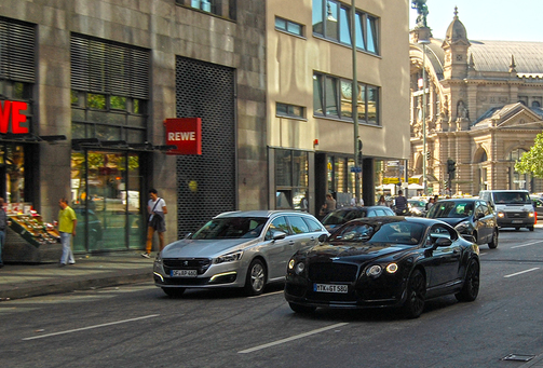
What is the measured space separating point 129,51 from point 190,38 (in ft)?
10.1

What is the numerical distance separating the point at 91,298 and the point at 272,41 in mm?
17918

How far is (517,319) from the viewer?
36.0 feet

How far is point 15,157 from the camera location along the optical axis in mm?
19946

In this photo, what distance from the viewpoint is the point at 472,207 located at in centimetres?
2592

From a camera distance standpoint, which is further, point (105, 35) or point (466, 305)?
point (105, 35)

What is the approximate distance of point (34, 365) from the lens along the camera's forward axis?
8.17 meters

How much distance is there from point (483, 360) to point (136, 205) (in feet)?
56.7

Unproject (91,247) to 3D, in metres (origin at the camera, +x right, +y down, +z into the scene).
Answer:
(-5.02, 1.77, 22.12)

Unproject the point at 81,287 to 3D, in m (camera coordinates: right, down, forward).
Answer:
(-3.88, 2.12, 16.22)

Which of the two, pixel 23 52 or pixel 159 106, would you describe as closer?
pixel 23 52

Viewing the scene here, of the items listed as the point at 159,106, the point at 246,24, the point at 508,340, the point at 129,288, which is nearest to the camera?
the point at 508,340

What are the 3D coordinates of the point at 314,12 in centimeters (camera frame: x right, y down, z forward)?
(182, -725, 3337)

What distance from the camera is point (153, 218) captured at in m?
21.9

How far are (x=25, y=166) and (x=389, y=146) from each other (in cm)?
2293

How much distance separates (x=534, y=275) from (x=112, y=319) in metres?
9.77

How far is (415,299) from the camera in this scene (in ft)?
36.4

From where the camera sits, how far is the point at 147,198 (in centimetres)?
2460

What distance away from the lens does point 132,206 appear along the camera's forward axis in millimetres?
24024

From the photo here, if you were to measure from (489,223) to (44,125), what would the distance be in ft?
48.0

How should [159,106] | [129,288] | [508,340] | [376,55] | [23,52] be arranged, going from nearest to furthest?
[508,340] → [129,288] → [23,52] → [159,106] → [376,55]

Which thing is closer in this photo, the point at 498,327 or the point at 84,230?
the point at 498,327

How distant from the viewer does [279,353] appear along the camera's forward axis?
871 cm
